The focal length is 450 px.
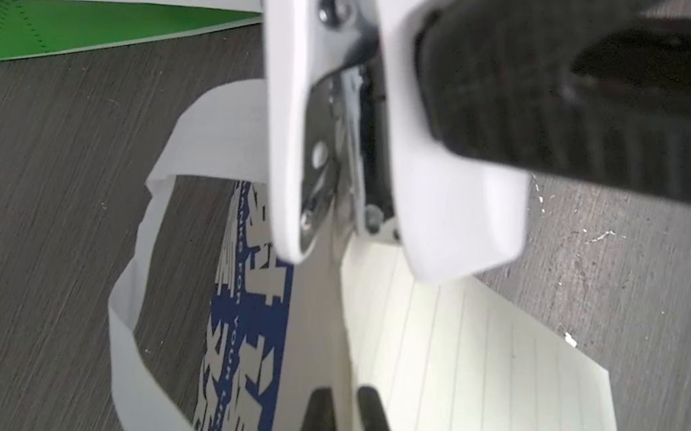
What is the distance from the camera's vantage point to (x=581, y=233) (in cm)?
35.4

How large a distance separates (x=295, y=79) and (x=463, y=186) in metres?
0.034

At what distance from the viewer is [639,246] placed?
35.3 cm

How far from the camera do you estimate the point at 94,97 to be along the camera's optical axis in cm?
36.3

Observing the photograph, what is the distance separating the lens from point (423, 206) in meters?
0.067

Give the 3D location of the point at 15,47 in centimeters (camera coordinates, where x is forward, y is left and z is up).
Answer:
(34.5, 26.7, 12.7)

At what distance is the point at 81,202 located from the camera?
359mm

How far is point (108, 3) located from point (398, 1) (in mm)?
323

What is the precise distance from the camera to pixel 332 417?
0.087 m

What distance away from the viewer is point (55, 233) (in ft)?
1.172

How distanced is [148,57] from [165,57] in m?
0.014

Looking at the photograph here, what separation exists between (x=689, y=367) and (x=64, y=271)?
476 millimetres

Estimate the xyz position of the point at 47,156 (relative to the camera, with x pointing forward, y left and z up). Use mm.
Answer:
(361, 245, 47)

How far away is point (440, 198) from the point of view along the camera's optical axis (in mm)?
65

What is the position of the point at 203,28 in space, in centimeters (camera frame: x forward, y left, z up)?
(35.8, 11.8, 14.7)

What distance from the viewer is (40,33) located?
12.82 inches
